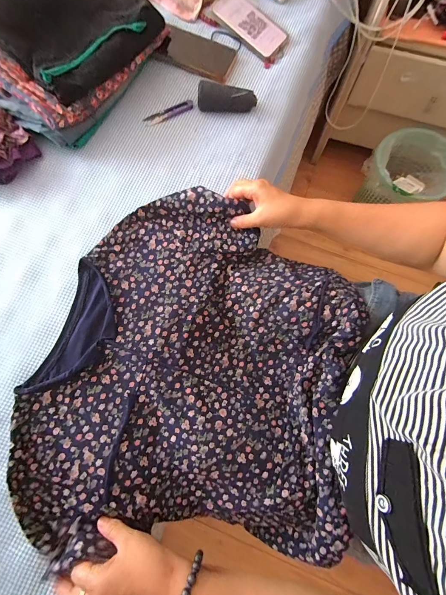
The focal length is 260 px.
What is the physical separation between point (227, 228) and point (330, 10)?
591mm

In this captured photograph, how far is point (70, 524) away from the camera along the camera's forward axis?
1.025ft

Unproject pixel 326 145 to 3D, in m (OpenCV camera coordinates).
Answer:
(0.418, -0.608, 1.076)

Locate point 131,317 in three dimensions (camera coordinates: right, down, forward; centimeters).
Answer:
(-14.7, 3.4, 40.7)

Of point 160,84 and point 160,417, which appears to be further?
point 160,84

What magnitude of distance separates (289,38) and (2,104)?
0.573 m

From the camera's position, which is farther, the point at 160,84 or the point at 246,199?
the point at 160,84

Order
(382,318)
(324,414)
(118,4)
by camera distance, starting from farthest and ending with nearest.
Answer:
1. (118,4)
2. (382,318)
3. (324,414)

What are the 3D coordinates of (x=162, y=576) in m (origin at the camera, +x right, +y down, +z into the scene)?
(-0.068, 0.313, 0.275)

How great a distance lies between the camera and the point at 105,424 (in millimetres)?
362

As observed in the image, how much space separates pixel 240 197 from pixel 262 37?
0.403 meters

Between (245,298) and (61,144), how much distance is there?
428 mm

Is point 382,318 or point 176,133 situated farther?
point 176,133

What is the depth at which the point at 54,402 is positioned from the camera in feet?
1.201

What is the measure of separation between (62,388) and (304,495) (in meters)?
0.375

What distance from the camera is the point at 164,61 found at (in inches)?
20.94

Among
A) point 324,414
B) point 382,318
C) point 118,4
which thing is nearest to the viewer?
point 324,414

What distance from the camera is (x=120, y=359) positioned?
0.388 metres

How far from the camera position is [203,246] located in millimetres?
440

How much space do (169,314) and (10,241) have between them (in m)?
0.300

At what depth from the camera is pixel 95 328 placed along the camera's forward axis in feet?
1.297

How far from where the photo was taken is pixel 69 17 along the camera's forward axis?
1.492 ft

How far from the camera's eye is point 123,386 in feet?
1.243
